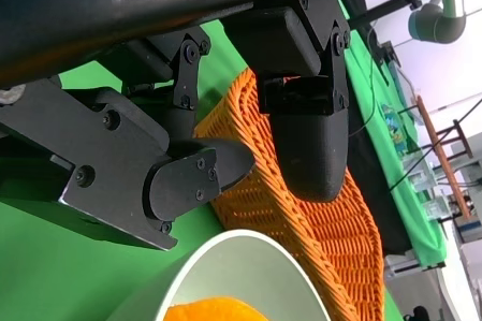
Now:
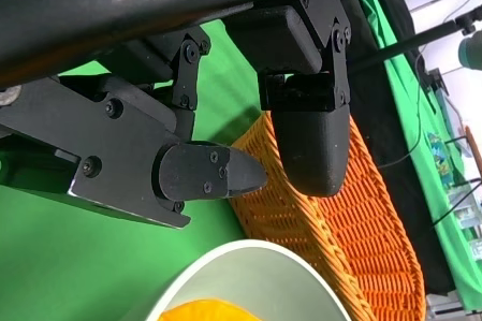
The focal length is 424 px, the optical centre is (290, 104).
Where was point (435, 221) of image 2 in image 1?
[391, 187]
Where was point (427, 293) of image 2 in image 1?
[386, 254]
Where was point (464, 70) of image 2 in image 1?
[414, 42]
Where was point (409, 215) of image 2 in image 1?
[367, 183]
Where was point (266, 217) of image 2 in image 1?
[234, 192]
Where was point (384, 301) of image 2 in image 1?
[347, 262]
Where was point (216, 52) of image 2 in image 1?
hidden
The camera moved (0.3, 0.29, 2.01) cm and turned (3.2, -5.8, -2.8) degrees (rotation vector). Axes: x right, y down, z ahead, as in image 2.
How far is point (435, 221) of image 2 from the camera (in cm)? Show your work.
In image 1: (391, 187)
Lens distortion: small
Corrected for the turn = (391, 187) rotated by (-3.2, 5.8, 2.8) degrees = (434, 221)
Shift in x = 434 - 435 = -1 px, too small to triangulate
Depth ~ 93.3 cm
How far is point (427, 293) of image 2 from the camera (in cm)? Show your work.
In image 1: (386, 254)
Lens distortion: small
Corrected for the turn = (386, 254) rotated by (-3.2, 5.8, 2.8) degrees = (427, 292)
Shift in y = 292 - 293 = -1 px, too small to triangulate
Depth ~ 100.0 cm
